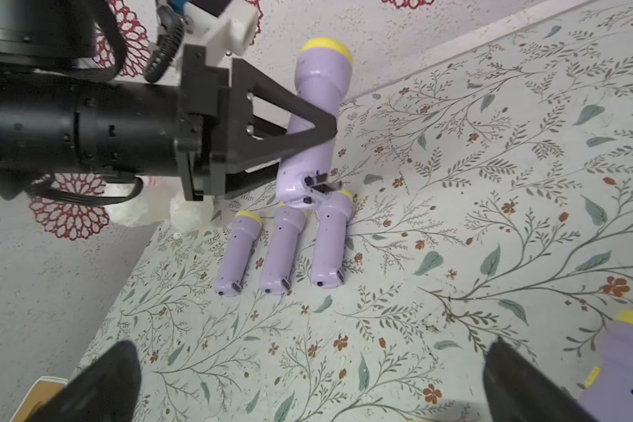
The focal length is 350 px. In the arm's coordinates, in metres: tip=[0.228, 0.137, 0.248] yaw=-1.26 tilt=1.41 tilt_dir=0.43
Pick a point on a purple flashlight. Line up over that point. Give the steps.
Purple flashlight: pixel (322, 66)
Where the gripper would land: below the image
Gap right in the image ≈ -0.001 m
Gap up in the image ≈ 0.198 m
Image right, in the arm's axes = (cos(yaw), sin(yaw)) = (cos(-1.26), sin(-1.26)) = (0.306, -0.952)
Image up, in the arm's axes = (-sin(yaw), cos(yaw)) = (0.952, 0.306)
Move = gap right · image right + gap up · image up = -0.001 · (0.306, -0.952) + 0.198 · (0.952, 0.306) = (0.188, 0.062) m
New position = tip + move = (0.228, 0.137) + (0.188, 0.062) = (0.416, 0.199) m
Distance to move = √(0.188² + 0.062²) = 0.198 m
Lined up before moving (within 0.02 m)? 0.198 ≥ 0.02, so no
